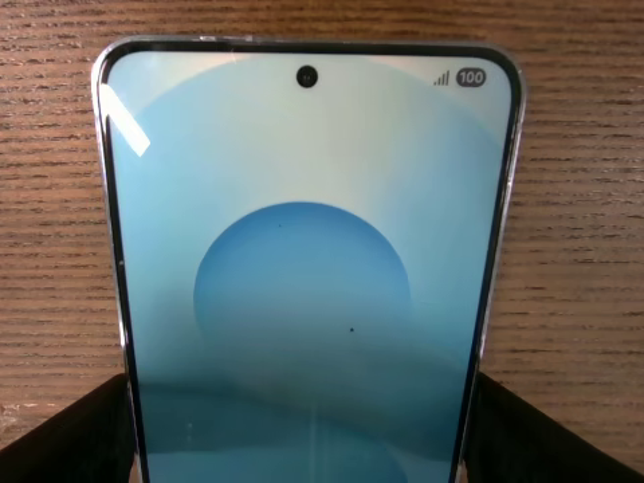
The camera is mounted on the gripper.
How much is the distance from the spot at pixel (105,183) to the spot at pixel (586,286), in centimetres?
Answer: 9.7 cm.
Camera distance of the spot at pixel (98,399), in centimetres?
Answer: 7.6 cm.
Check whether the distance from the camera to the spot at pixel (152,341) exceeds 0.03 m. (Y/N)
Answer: Y.
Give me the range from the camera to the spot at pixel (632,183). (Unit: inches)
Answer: 3.4 in.
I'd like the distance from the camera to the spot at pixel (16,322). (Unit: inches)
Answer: 3.5 in.
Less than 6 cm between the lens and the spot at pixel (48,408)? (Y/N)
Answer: N.
